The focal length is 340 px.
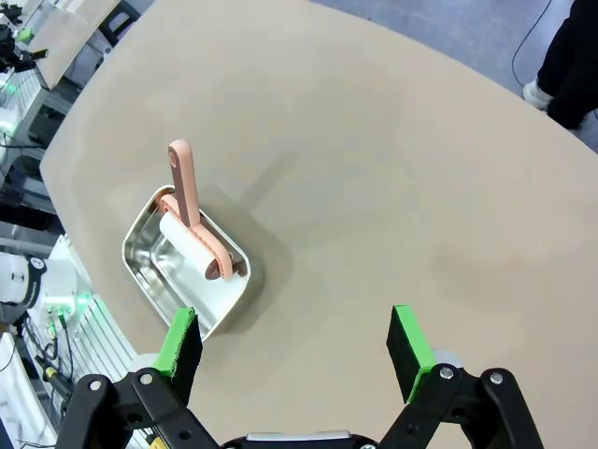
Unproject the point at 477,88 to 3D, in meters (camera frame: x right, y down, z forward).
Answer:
(0.221, -0.176, 0.357)

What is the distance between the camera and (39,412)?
0.658m

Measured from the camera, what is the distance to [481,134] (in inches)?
13.63

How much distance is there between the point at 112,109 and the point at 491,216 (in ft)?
2.233

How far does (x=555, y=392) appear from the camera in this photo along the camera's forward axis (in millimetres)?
261

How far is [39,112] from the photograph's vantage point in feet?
4.293

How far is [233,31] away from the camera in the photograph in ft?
1.684

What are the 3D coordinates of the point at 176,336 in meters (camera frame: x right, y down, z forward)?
(-0.045, 0.039, 0.115)

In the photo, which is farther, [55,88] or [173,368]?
[55,88]

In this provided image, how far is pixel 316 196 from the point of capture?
0.400 metres

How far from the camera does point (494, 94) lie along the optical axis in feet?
1.139

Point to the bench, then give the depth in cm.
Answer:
(392,169), 37.5 cm

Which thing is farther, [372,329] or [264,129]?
[264,129]

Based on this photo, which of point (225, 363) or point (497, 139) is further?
point (225, 363)

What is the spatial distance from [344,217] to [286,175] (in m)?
0.093

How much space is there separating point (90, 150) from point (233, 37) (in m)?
0.361

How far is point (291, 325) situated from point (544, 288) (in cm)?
28.7

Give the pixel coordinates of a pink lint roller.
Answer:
(184, 186)

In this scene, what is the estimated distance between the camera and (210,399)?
39.3 centimetres
